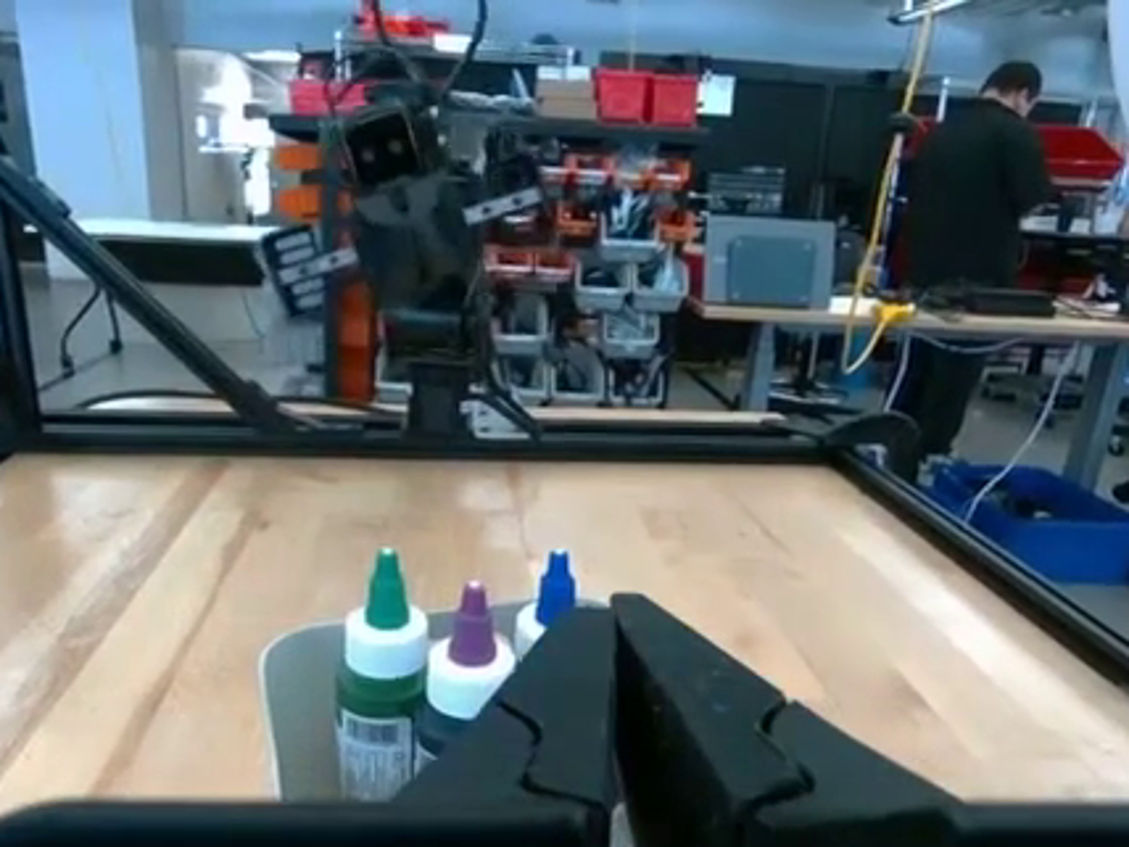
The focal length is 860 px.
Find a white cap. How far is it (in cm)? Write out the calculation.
Location: (383, 650)
Opposite edges: (344, 643), (428, 643)
Size in the image = 428 - 344 = 84 px
Real size: about 2.8 cm
Depth = focal length * real size / size in the image = 860 * 2.8 / 84 = 28.7 cm
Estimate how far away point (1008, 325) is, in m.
2.32
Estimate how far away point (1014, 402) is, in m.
3.87
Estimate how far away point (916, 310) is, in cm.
233.3
